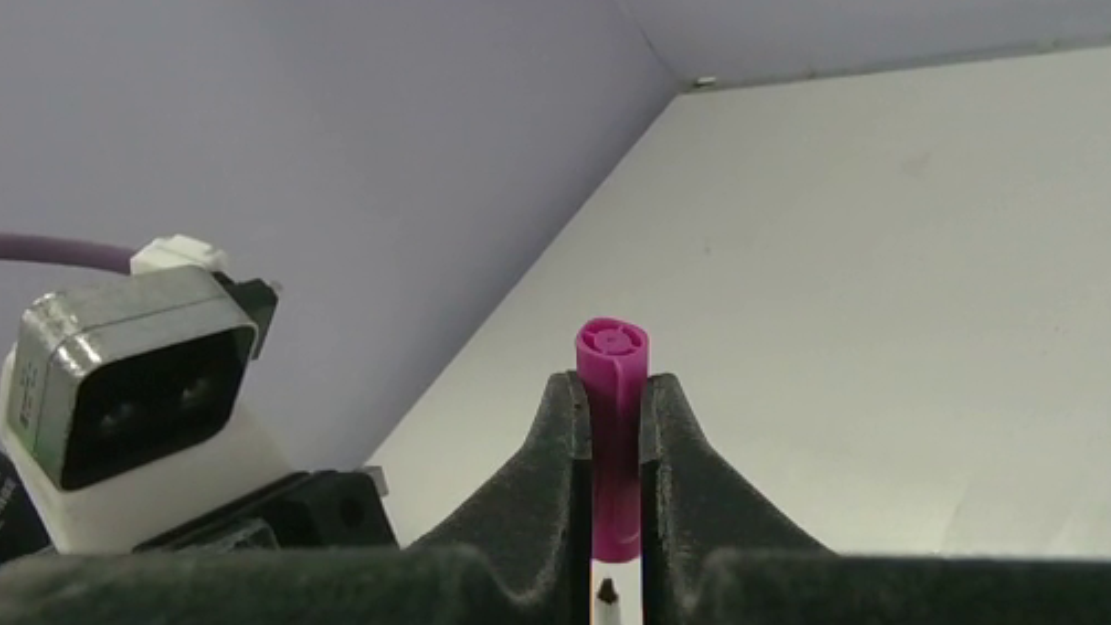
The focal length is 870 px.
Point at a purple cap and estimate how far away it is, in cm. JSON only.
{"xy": [615, 350], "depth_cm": 13.8}
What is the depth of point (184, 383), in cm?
20.0
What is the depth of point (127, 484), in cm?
20.8
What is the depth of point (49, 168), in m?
0.665
